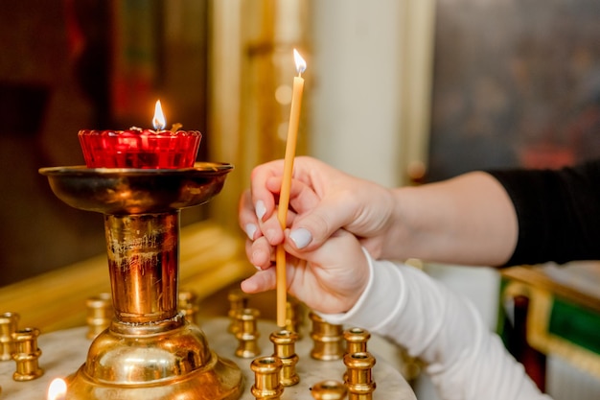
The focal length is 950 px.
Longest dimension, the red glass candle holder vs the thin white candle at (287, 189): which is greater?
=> thin white candle
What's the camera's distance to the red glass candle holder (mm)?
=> 603
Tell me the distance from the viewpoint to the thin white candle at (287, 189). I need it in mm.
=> 687
